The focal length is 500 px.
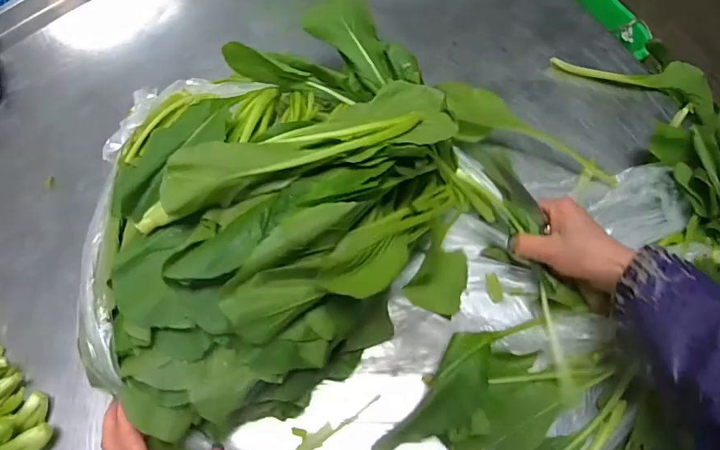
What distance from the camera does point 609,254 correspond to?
38.7 cm

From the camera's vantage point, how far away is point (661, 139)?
1.652ft

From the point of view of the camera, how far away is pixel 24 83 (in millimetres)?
574

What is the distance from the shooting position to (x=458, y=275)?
0.333m

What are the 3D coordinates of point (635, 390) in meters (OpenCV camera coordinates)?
(0.286, 0.160, 0.430)

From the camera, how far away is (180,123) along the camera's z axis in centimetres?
42.6

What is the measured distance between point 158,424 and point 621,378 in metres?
0.432

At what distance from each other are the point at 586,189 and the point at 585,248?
0.478 feet

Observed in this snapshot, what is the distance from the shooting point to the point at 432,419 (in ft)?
1.301

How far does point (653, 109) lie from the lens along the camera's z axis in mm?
587

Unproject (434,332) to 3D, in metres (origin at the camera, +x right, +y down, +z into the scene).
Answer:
(0.072, 0.097, 0.455)

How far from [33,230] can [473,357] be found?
472mm

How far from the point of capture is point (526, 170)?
54.2cm

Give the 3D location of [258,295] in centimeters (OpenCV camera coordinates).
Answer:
(-6.4, 4.6, 31.7)

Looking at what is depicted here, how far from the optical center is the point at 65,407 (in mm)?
404
